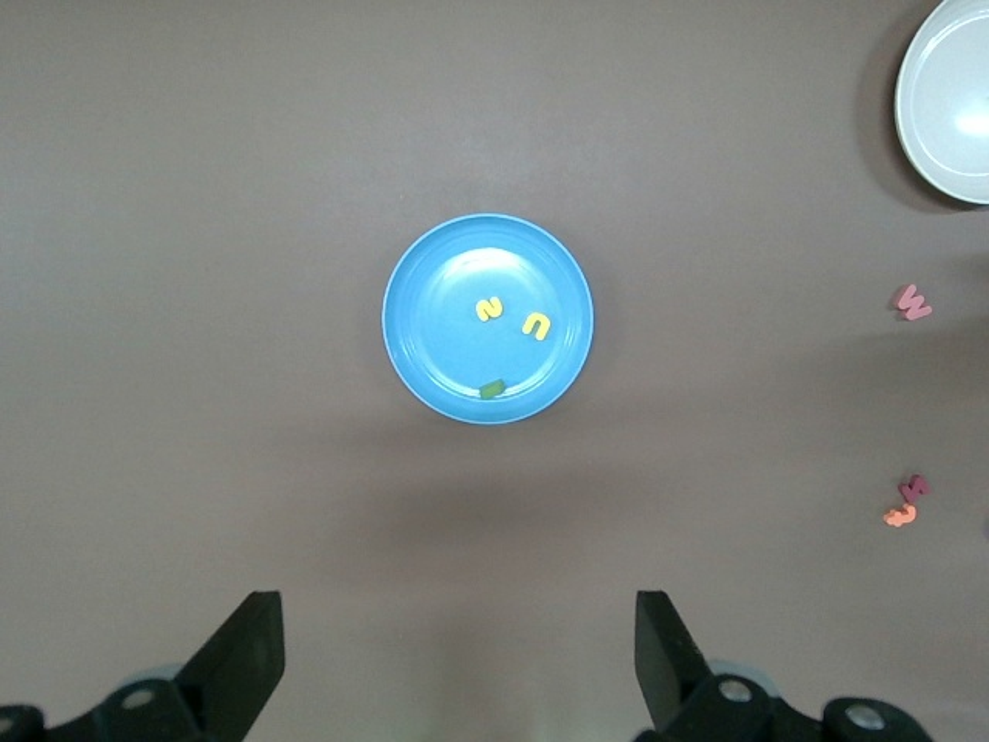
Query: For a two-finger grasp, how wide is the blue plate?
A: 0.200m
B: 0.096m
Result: A
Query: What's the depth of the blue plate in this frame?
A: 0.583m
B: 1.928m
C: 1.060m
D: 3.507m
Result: A
